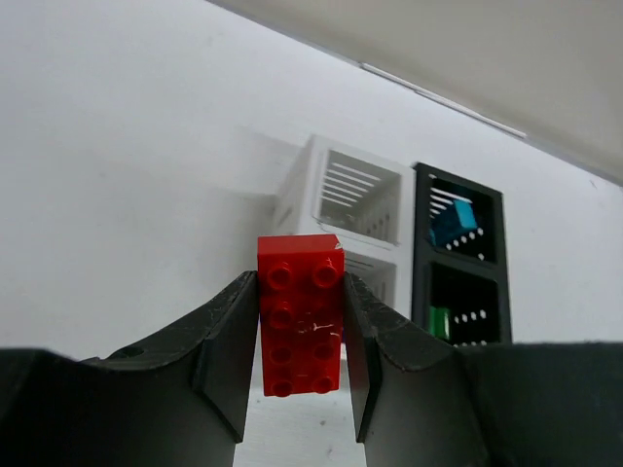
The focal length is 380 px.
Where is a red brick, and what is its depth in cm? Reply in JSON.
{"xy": [301, 282], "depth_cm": 13.9}
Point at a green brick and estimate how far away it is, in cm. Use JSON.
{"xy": [438, 318], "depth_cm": 39.2}
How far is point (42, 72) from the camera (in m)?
0.406
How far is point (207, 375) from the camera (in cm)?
7.8
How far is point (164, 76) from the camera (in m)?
0.455
